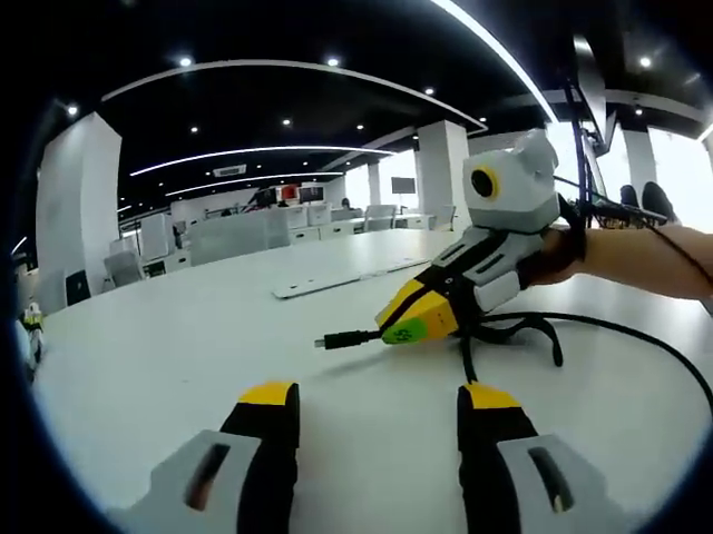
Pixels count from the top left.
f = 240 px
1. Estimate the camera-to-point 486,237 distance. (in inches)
7.3in
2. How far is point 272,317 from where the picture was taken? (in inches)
9.7in
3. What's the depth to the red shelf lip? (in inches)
not in view
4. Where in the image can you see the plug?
332,340
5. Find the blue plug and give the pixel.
not in the image
